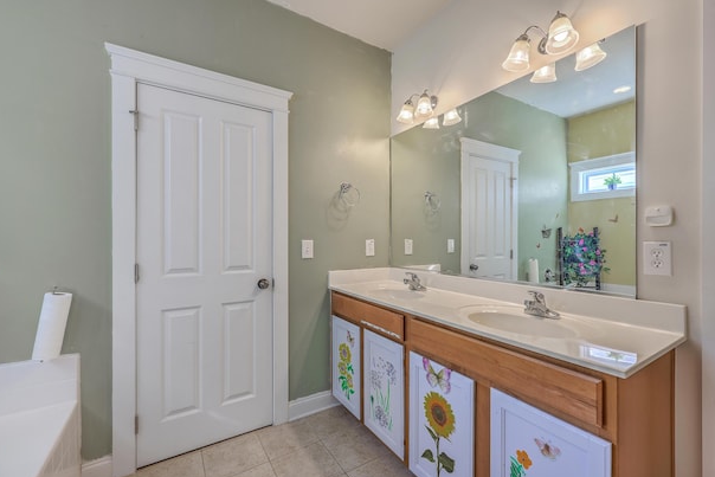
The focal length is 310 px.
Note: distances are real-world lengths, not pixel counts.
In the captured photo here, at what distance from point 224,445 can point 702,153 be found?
2462 mm

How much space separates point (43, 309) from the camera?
4.42 feet

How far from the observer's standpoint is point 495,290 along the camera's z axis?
63.8 inches

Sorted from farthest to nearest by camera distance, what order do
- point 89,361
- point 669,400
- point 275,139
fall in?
1. point 275,139
2. point 89,361
3. point 669,400

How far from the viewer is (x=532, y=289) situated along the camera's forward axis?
4.78 feet

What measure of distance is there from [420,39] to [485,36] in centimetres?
57

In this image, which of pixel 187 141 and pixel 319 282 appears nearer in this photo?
pixel 187 141

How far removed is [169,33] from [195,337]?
1.60 m

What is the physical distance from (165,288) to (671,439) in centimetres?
217

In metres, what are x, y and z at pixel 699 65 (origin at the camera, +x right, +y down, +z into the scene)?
(1.11, -0.56, 0.99)

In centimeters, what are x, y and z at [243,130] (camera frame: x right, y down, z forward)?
(-66, -63, 185)

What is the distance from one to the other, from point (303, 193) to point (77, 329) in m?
1.31

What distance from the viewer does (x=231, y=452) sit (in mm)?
1697

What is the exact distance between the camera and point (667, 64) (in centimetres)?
107

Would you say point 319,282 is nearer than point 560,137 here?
No

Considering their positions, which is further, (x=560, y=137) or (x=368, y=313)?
(x=368, y=313)

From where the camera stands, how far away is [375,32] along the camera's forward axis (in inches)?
86.4

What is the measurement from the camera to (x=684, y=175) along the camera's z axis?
103cm

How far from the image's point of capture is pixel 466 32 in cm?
182

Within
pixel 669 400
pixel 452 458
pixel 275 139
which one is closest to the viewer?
pixel 669 400

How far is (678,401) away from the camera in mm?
1007

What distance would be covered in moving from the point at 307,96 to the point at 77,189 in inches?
52.0

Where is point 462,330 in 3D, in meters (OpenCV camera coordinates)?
(0.40, 0.36, 1.19)
